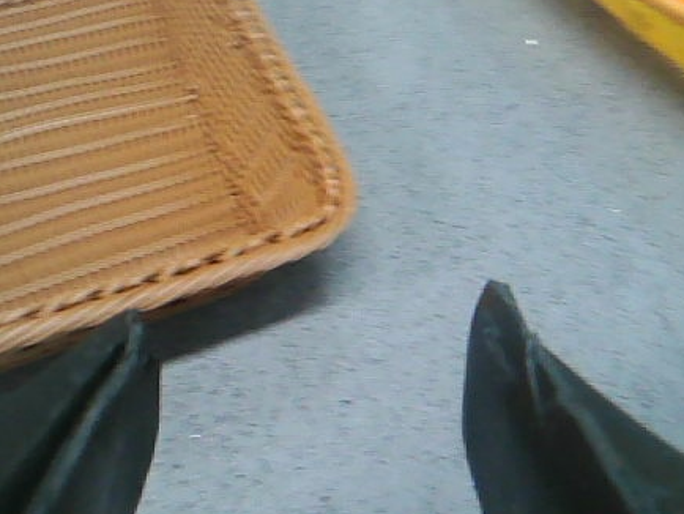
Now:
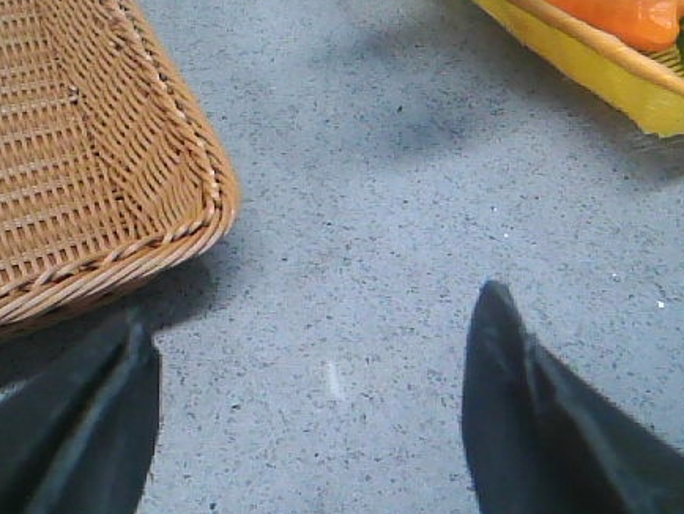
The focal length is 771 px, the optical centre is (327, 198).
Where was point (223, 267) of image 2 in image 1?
[333, 263]
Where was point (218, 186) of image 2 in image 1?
[335, 183]
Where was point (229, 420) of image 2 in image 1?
[341, 414]
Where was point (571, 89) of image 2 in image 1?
out of view
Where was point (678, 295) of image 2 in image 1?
out of view
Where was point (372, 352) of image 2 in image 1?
hidden
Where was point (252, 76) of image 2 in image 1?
[362, 74]
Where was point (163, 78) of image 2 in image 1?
[278, 76]
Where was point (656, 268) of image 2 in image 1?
out of view
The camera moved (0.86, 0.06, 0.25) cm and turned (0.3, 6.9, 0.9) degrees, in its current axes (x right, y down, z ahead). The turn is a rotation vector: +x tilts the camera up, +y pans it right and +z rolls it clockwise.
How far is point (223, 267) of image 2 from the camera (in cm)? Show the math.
Same point in image 1: (333, 263)
Lens distortion: small
Corrected for the turn = (333, 263) rotated by (-0.3, -6.9, -0.9) degrees = (241, 268)
Shift in x = 241 − 223 = 18 px
Pixels from centre = 241 − 327 = -86 px
Depth = (focal length × move right − pixels from centre × move ahead) / shift = (771 × 0.86 − (-86) × 0.25) / 18 = (663.06 − (-21.5)) / 18 = 684.56 / 18 = 38.0 cm
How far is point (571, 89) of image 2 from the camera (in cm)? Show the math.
Same point in image 1: out of view, so can't triangulate
Estimated depth ≈ 48.9 cm
